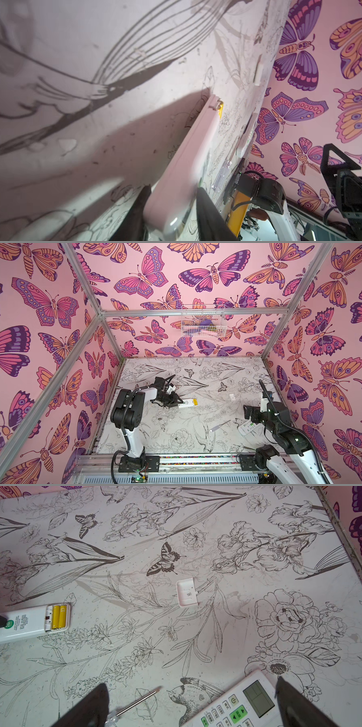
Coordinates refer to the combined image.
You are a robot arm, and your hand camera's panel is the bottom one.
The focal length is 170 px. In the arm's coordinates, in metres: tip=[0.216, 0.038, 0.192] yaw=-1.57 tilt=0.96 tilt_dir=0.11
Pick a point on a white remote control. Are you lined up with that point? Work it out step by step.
White remote control: pixel (25, 624)
Spot straight below the gripper: (208, 692)
Error right in the picture ≈ -0.341 m
Error up in the picture ≈ 0.111 m
Picture right, in the arm's axes = (cos(yaw), sin(yaw)) = (cos(-1.57), sin(-1.57)) = (0.001, -1.000)
Picture up, in the arm's axes = (-sin(yaw), cos(yaw)) = (1.000, 0.001)
Move = error right × picture right + error up × picture up = -0.341 × (0.001, -1.000) + 0.111 × (1.000, 0.001) = (0.111, 0.341) m
Goal = tip + move = (0.216, 0.038) + (0.111, 0.341) = (0.327, 0.379) m
Distance to move = √(0.111² + 0.341²) = 0.359 m
Lined up (within 0.02 m)? 0.359 ≥ 0.02, so no
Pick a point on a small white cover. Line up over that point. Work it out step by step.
Small white cover: pixel (187, 592)
Spot straight below the gripper: (208, 692)
Error right in the picture ≈ -0.031 m
Error up in the picture ≈ 0.162 m
Picture right, in the arm's axes = (cos(yaw), sin(yaw)) = (cos(-1.57), sin(-1.57)) = (0.001, -1.000)
Picture up, in the arm's axes = (-sin(yaw), cos(yaw)) = (1.000, 0.001)
Move = error right × picture right + error up × picture up = -0.031 × (0.001, -1.000) + 0.162 × (1.000, 0.001) = (0.162, 0.031) m
Goal = tip + move = (0.216, 0.038) + (0.162, 0.031) = (0.378, 0.069) m
Distance to move = √(0.162² + 0.031²) = 0.165 m
Lined up before moving (within 0.02 m)? 0.165 ≥ 0.02, so no
